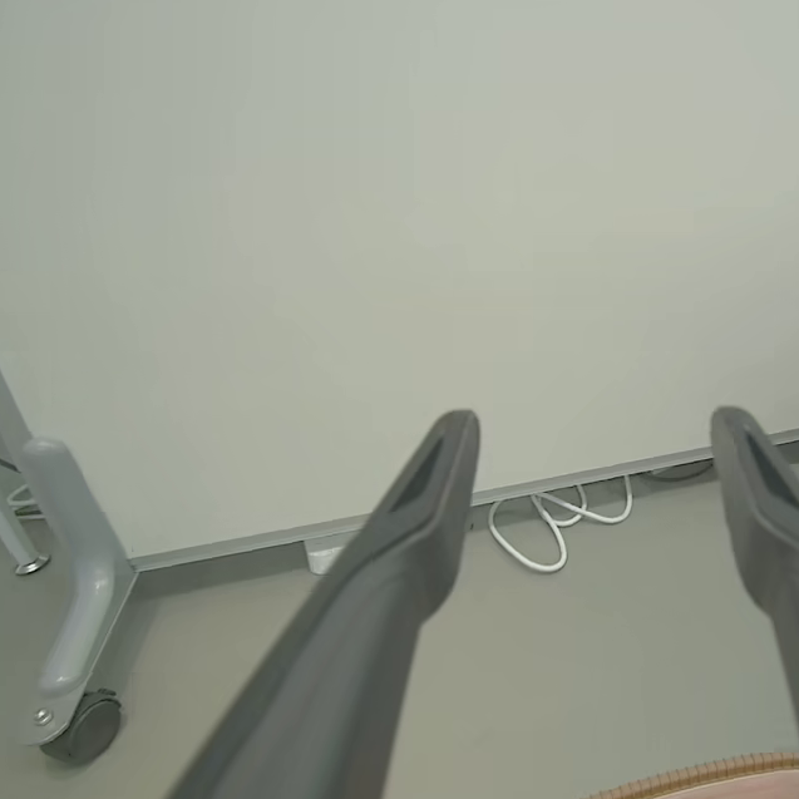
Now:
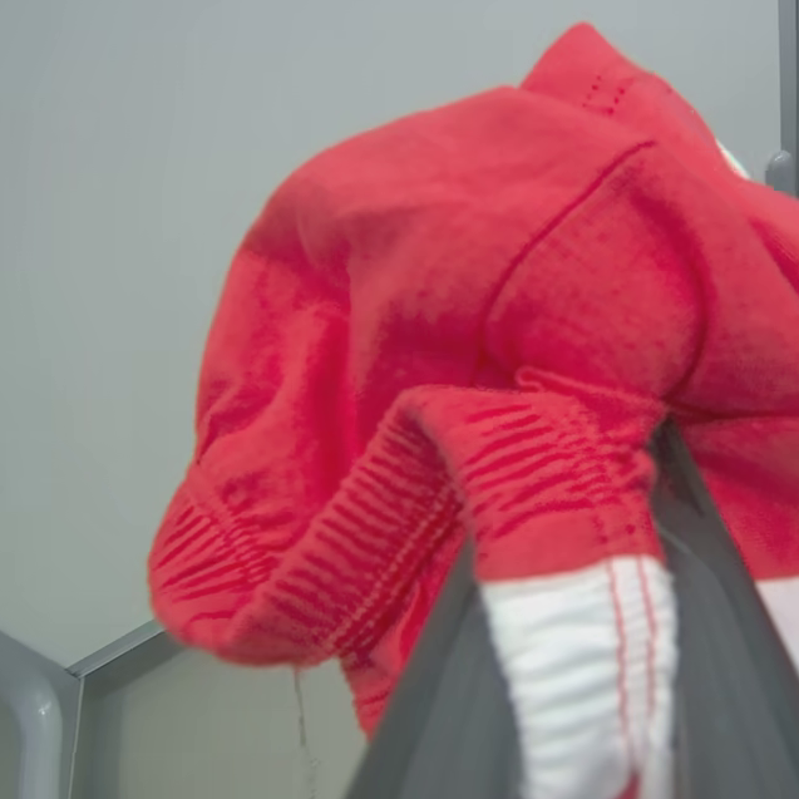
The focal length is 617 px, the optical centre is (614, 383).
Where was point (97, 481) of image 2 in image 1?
[233, 404]
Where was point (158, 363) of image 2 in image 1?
[322, 326]
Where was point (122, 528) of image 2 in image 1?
[232, 452]
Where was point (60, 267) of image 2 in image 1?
[286, 229]
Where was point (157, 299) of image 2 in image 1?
[344, 276]
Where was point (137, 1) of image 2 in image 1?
[423, 59]
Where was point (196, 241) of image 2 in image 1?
[391, 241]
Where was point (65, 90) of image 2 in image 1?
[348, 104]
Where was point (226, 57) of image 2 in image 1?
[469, 115]
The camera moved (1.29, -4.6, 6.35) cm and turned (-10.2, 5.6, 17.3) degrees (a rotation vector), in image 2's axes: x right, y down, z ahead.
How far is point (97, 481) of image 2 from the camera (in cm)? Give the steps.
Same point in image 1: (233, 404)
Lens distortion: too large to triangulate
Estimated depth ≈ 52.7 cm
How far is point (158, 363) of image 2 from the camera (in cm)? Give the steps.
Same point in image 1: (322, 326)
Lens distortion: too large to triangulate
Estimated depth ≈ 50.8 cm
